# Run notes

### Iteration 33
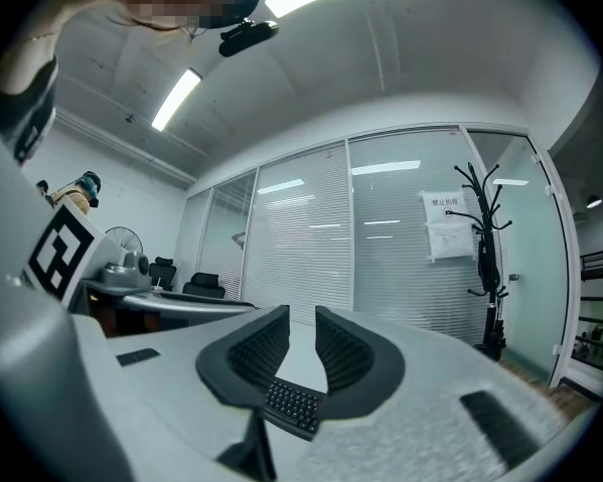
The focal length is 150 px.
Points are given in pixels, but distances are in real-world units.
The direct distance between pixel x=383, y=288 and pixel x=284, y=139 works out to 190 cm.

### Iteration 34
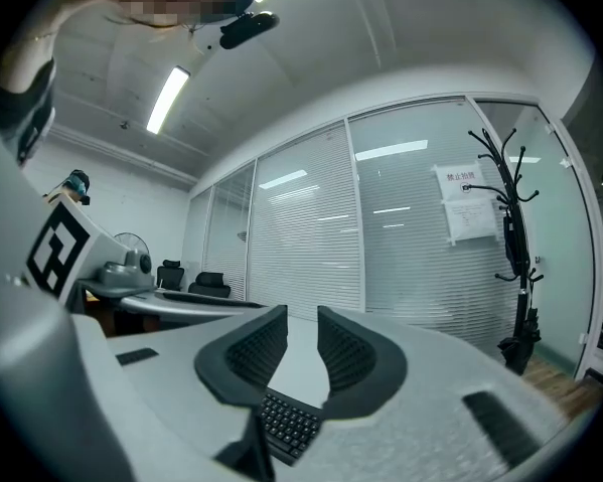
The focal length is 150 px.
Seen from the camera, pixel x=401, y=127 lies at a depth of 82 cm.
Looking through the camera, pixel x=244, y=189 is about 171 cm away.

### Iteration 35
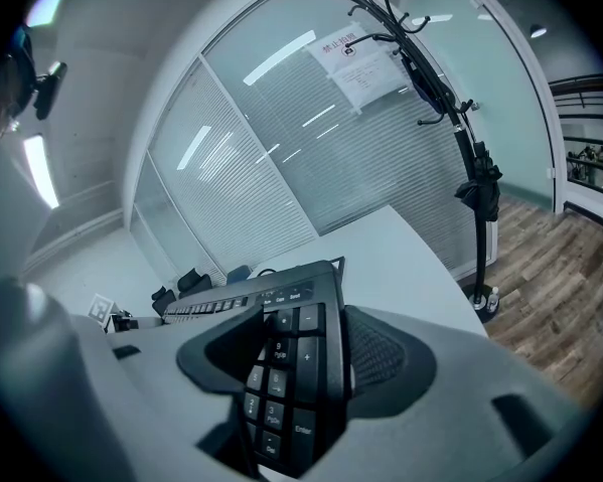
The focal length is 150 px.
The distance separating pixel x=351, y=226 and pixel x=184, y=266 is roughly 206 cm.
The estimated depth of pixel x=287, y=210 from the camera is 92 cm.
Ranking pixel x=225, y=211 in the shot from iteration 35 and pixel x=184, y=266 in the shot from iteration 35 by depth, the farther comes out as pixel x=184, y=266 in the shot from iteration 35.
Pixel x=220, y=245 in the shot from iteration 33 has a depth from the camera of 182 cm.
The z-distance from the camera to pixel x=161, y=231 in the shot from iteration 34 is 237 cm.
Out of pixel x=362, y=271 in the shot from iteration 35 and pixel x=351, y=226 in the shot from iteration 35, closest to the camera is pixel x=362, y=271 in the shot from iteration 35.
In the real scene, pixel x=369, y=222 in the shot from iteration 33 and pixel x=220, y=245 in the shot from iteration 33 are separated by 173 cm, point to point.
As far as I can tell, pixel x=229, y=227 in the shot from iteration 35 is 113 cm from the camera.
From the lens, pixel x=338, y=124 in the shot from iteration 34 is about 110 cm away.
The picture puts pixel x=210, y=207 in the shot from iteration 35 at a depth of 109 cm.
